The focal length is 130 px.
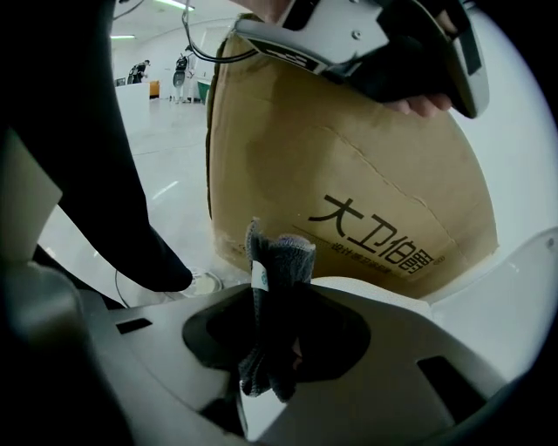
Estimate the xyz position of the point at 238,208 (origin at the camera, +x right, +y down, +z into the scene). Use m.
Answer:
(-0.090, -0.026, 0.280)

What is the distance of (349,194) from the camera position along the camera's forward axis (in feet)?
0.632

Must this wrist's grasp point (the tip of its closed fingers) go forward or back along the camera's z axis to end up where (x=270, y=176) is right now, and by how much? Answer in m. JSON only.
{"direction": "forward", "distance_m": 0.105}

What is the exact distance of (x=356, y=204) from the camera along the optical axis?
0.651 feet

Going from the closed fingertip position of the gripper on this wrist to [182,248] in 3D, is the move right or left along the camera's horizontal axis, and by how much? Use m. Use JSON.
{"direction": "left", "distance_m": 0.399}

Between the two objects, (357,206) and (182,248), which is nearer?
(357,206)

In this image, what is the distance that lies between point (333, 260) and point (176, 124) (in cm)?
170.3

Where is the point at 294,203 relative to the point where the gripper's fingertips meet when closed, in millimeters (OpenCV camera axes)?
(33, -83, 125)

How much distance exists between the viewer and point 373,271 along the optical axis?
0.925 feet

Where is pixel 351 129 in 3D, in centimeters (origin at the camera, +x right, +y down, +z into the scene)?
(9.3, -11.7, 13.6)

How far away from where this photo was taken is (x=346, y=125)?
5.31 inches

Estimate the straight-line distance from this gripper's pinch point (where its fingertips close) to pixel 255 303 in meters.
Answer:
0.027

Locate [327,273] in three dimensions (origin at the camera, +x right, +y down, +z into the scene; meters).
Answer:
(0.130, 0.143, 0.330)

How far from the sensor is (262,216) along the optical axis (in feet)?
0.895

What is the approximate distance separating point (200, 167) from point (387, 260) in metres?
1.002

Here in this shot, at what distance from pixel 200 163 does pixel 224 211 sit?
70.1 centimetres

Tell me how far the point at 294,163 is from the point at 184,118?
1535 mm

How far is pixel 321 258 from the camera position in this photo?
0.301m

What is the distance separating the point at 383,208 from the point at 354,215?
2.01 inches

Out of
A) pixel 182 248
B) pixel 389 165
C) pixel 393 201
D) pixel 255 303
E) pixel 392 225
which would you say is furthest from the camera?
pixel 182 248

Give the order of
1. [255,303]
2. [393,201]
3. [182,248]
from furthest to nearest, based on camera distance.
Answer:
[182,248]
[393,201]
[255,303]

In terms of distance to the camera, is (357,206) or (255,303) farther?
(357,206)

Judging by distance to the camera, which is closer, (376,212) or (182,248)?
(376,212)

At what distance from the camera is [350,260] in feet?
0.916

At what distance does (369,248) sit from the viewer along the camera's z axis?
245mm

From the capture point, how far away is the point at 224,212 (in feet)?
0.988

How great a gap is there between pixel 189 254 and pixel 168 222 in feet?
0.675
